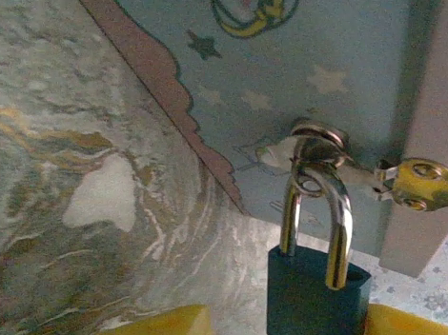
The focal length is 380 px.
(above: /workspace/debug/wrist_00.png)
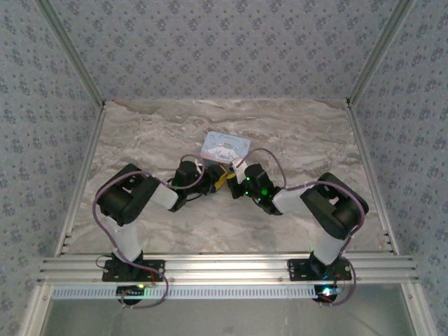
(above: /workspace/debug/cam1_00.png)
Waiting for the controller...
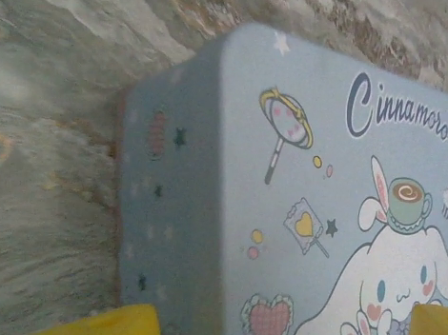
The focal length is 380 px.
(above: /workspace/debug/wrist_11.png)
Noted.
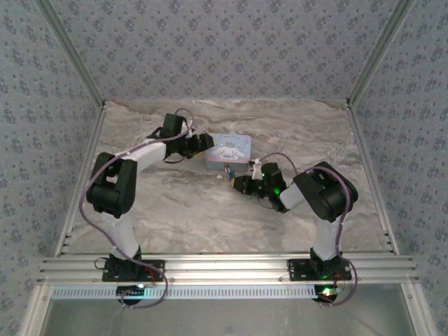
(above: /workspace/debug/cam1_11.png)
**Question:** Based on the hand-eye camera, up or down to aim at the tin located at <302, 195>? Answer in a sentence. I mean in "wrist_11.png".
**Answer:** In the camera picture, the jaws need to travel toward the tin located at <302, 195> by going up.

